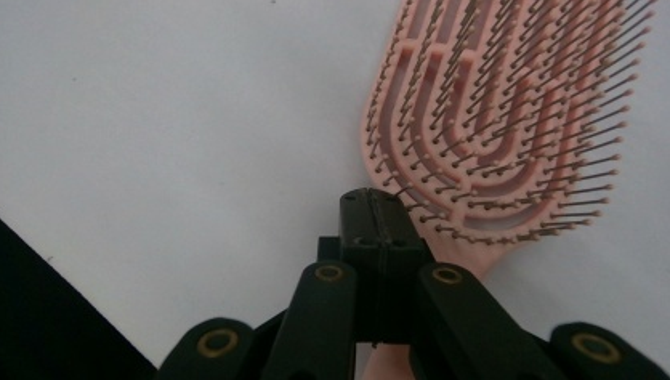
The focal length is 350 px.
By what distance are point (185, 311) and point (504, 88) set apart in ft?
0.425

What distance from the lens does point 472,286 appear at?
0.065 m

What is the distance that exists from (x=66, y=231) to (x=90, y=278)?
18 mm

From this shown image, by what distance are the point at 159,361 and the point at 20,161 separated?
8.6cm

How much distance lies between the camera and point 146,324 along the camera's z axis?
0.114 m

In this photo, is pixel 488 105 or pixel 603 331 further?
pixel 488 105

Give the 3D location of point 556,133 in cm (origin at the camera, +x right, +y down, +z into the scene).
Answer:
(7.2, -1.8, 11.3)

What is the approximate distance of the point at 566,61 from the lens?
0.380 ft

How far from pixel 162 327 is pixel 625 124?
6.60 inches

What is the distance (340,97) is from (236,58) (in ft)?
0.132

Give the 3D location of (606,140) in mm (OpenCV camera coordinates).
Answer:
(93, -17, 119)

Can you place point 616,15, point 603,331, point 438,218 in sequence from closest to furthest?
point 603,331, point 438,218, point 616,15

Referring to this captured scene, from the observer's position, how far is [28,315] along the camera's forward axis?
4.65 inches

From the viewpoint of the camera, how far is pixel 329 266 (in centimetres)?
7.1

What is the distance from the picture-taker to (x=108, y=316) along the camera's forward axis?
11.5 cm

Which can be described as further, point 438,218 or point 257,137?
point 257,137

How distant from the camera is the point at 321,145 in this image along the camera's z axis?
0.120 m

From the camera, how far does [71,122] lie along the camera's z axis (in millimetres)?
123

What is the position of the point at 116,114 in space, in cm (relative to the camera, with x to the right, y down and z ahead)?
(-7.8, -2.7, 12.3)

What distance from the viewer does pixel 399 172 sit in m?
0.099

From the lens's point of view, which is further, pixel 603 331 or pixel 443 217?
pixel 443 217

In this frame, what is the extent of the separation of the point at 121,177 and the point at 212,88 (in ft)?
0.145

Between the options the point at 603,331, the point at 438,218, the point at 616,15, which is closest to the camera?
the point at 603,331
